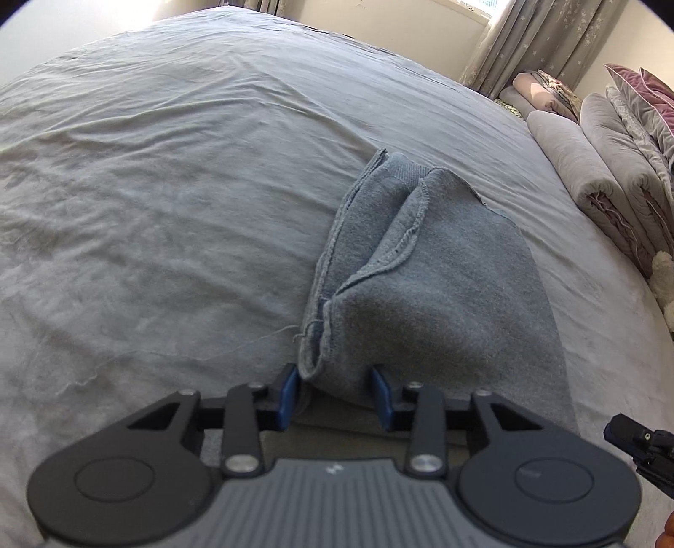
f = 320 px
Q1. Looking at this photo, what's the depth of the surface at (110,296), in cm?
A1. 15.2 centimeters

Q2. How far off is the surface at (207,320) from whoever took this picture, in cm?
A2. 16.5 centimeters

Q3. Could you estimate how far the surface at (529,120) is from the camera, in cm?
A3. 87.1 centimeters

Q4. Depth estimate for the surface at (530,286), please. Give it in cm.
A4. 23.8 centimeters

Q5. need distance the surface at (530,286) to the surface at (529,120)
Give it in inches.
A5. 41.7 inches

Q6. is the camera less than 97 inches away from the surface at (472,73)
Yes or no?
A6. yes

